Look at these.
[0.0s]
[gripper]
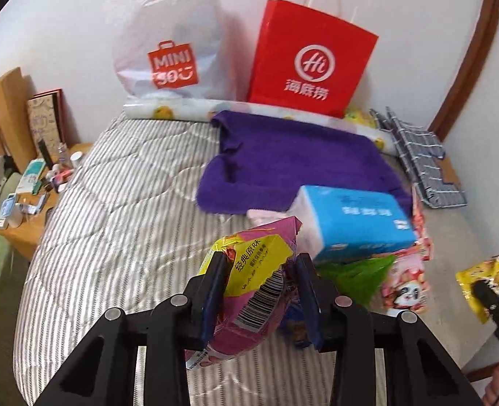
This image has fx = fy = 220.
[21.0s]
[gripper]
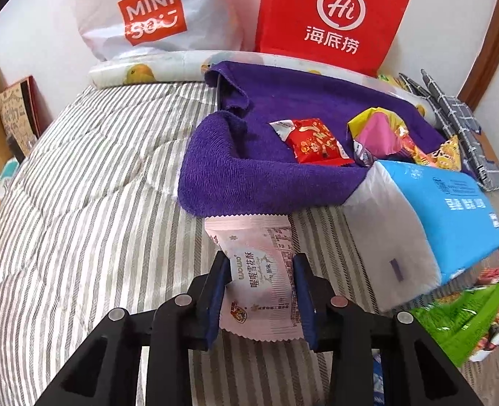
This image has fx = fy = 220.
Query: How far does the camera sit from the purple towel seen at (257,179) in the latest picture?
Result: The depth is 0.131 meters.
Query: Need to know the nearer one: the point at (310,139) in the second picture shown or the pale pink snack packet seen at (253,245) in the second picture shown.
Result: Should be the pale pink snack packet seen at (253,245) in the second picture shown.
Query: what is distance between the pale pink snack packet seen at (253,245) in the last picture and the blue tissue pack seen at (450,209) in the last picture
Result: About 0.125 meters.
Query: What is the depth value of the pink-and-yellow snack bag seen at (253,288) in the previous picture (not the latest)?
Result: About 0.093 meters.
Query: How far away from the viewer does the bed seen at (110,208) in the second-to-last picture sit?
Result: The bed seen at (110,208) in the second-to-last picture sits about 0.250 meters away.
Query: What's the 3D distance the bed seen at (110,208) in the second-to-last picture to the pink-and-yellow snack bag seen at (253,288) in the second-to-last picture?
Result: Around 0.241 meters.
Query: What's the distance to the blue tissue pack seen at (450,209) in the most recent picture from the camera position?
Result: Maybe 0.097 meters.
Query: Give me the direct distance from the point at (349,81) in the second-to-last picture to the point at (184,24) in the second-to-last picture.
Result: About 0.358 meters.
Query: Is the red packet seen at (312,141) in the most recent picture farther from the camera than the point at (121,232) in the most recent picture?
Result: Yes
